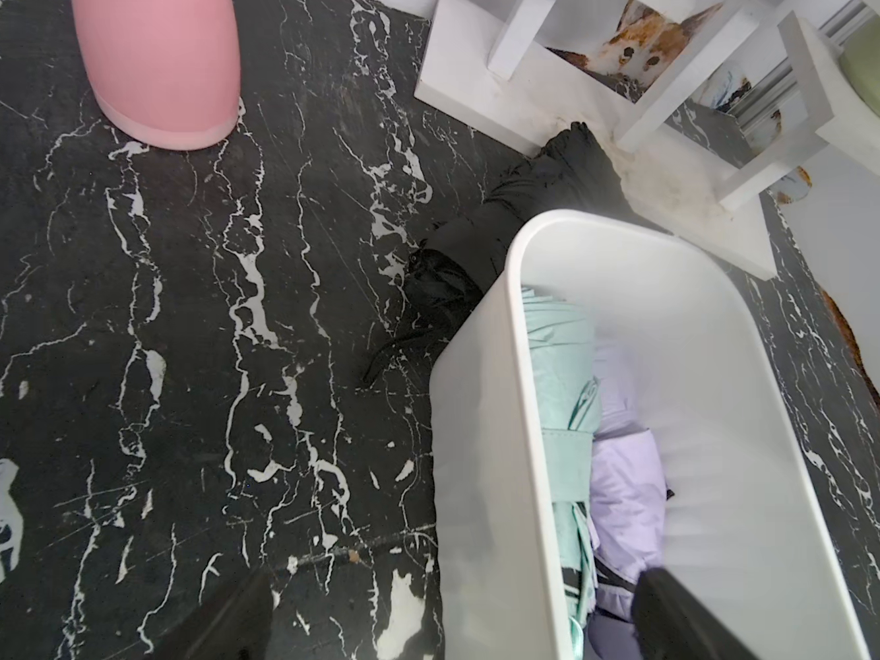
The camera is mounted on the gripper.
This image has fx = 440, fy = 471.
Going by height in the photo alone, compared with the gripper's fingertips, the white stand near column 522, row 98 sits higher.
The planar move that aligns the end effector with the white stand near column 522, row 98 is 65 millimetres right and 90 millimetres up.
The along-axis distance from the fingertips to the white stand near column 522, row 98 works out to 425 millimetres.
